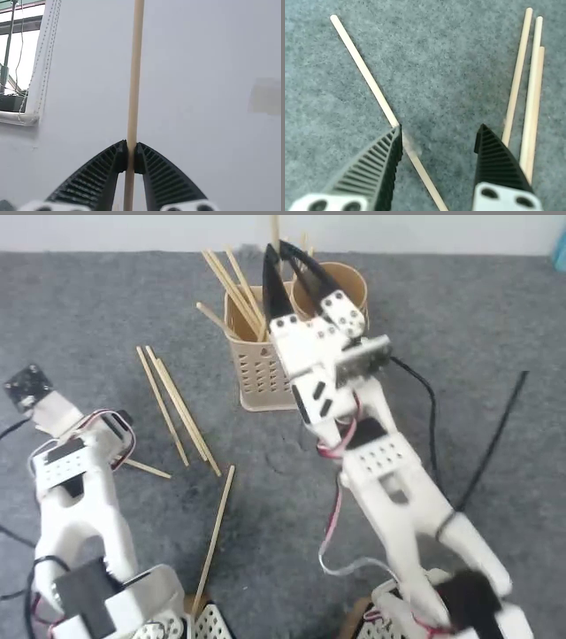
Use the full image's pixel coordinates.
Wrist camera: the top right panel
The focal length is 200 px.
1. Distance of the grey table seen at column 451, row 56 from the lens (inches)? Round it. Format: JSON
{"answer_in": 6}
2. Distance of the loose chopstick seen at column 365, row 71 from the lens (inches)? Round it. Format: JSON
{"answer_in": 6}
3. Distance of the surface at column 434, row 20 from the lens (inches)? Round it. Format: JSON
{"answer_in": 6}
4. Distance of the surface at column 335, row 69 from the lens (inches)? Round it. Format: JSON
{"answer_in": 6}
